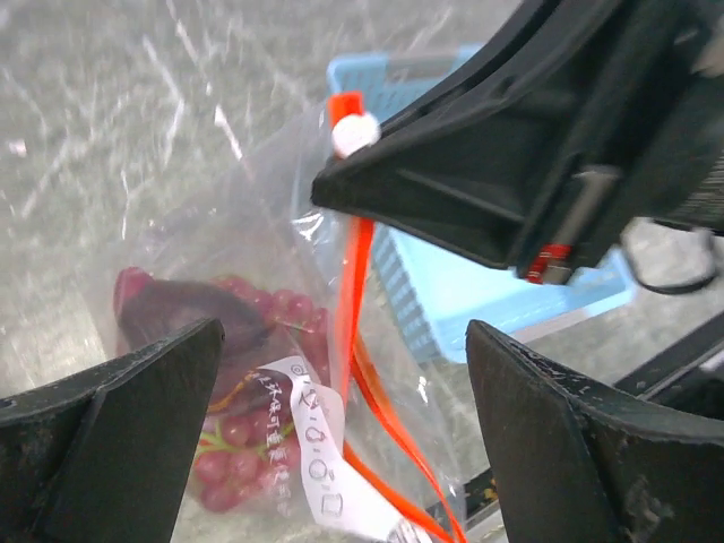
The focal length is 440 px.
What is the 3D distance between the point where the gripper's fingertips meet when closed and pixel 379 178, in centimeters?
5.5

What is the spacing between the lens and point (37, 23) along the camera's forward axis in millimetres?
437

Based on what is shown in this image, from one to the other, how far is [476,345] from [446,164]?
0.061m

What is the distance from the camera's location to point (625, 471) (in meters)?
0.057

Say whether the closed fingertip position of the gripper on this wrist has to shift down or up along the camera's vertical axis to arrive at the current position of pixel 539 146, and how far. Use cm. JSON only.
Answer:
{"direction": "up", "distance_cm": 5.9}

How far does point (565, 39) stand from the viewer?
0.360 ft

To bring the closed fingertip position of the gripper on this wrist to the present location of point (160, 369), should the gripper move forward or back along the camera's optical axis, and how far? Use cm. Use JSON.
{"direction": "back", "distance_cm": 4.5}

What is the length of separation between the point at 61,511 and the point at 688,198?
170mm

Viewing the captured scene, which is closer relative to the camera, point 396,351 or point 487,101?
point 487,101

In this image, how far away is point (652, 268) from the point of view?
52.2 centimetres

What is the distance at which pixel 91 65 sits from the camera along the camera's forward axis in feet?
1.427

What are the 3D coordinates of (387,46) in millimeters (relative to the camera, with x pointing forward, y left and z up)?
(544, -33, 281)

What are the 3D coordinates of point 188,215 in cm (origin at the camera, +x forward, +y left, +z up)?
(40.6, 15.8, 5.4)

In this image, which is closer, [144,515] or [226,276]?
[144,515]

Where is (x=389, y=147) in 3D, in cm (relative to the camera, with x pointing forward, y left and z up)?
(15.0, -1.0, 4.3)

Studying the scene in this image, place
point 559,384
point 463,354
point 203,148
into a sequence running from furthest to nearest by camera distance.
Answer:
point 203,148 > point 463,354 > point 559,384

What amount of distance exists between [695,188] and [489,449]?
9.7cm

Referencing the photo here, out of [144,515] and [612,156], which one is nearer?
[144,515]

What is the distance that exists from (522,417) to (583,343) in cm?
42.1

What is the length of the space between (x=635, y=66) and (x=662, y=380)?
0.483m

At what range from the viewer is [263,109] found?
1.530 feet

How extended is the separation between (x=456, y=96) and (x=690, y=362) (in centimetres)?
51.2

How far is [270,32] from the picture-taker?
50.7 cm

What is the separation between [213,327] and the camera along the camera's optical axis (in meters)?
0.140

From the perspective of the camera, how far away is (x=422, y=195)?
16.1 cm

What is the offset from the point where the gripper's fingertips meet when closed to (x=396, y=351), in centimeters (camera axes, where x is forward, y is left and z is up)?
(25.9, -3.2, -5.2)

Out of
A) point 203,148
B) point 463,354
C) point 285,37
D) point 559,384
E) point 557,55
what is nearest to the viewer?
point 559,384
